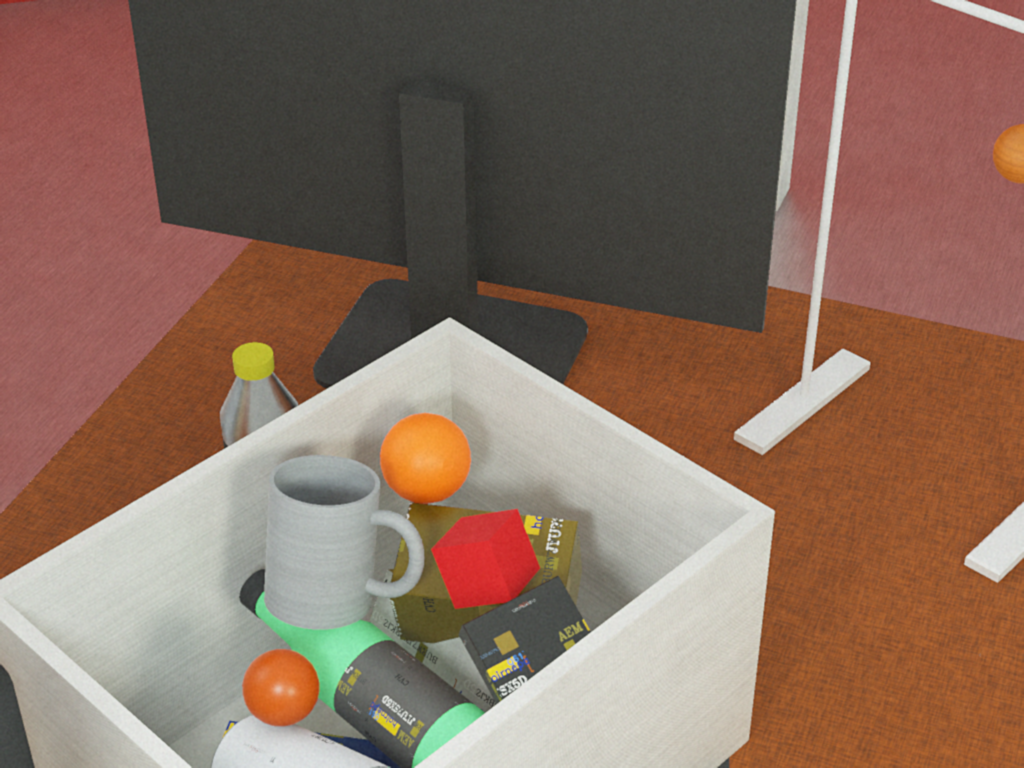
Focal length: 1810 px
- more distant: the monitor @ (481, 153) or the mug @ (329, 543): monitor
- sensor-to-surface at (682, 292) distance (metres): 1.5
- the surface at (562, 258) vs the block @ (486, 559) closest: block @ (486, 559)
